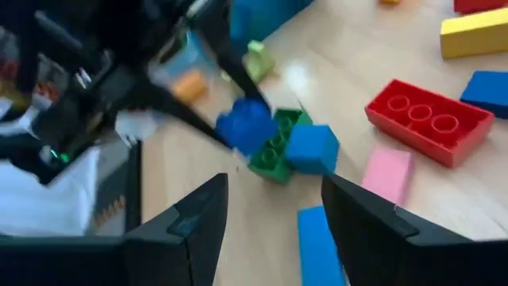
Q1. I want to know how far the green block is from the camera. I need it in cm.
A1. 21.7 cm

